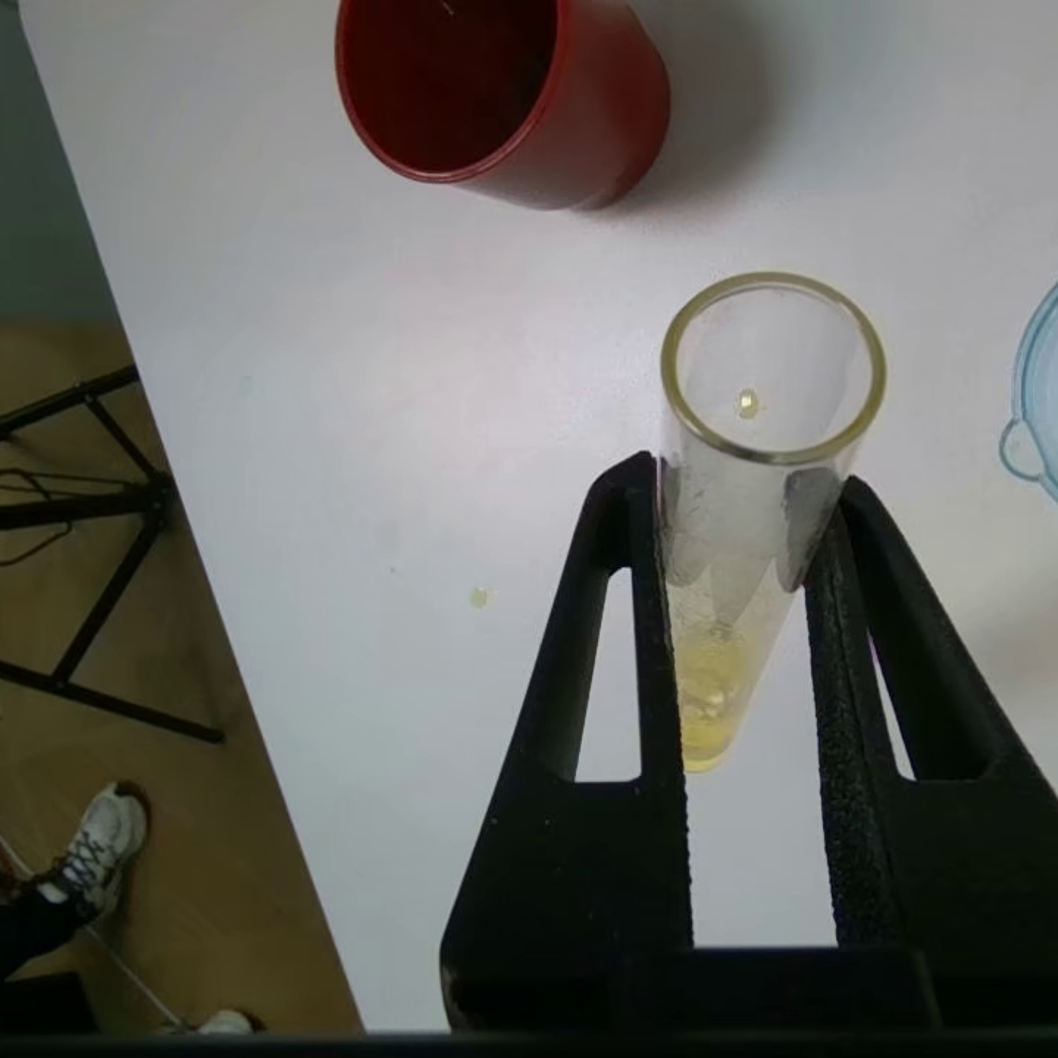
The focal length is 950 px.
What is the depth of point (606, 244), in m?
0.361
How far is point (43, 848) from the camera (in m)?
1.882
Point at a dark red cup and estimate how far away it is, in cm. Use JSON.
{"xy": [503, 90], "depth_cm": 34.0}
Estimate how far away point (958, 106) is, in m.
0.306
